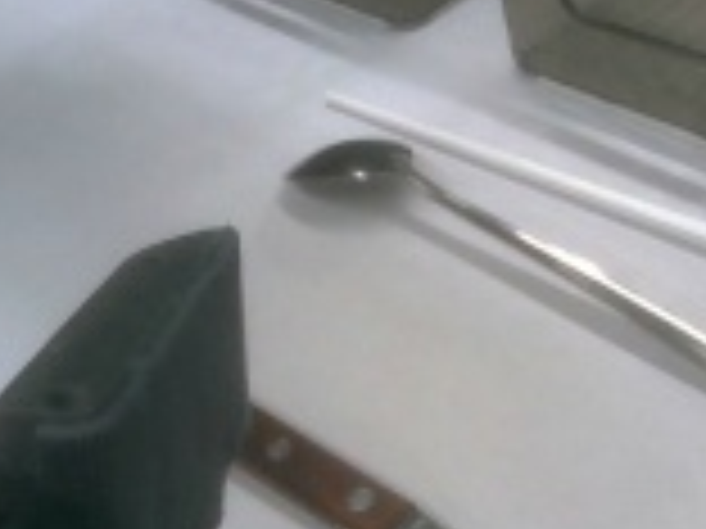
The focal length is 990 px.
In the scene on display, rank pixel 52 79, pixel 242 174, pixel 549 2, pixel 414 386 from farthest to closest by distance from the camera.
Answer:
pixel 52 79 → pixel 242 174 → pixel 549 2 → pixel 414 386

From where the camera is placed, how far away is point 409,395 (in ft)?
0.820

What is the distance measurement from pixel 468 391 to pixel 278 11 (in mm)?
232

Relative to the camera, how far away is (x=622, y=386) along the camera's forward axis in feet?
0.765

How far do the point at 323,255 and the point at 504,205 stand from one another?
5.6 centimetres

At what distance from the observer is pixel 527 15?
12.54 inches

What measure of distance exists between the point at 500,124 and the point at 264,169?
81 mm

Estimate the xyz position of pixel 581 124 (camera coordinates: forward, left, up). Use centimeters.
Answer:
(31.1, -7.4, 4.5)

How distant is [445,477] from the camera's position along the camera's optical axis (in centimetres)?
22.9

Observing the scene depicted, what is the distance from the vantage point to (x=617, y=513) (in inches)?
8.25

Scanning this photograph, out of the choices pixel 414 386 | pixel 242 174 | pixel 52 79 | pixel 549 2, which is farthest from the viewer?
pixel 52 79

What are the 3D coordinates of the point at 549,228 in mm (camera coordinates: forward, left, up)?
(281, -57, 10)

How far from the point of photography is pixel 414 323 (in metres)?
0.268

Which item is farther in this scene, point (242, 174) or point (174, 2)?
point (174, 2)

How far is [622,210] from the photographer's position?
0.909 ft

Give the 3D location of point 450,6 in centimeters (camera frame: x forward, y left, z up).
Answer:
(38.7, -3.9, 10.3)

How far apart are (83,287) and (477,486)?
15.2 cm

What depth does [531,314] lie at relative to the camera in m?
0.258

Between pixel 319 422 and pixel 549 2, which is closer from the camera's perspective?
pixel 319 422

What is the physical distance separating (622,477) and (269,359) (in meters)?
0.102

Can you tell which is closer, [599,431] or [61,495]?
[61,495]

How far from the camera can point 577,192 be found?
289 millimetres
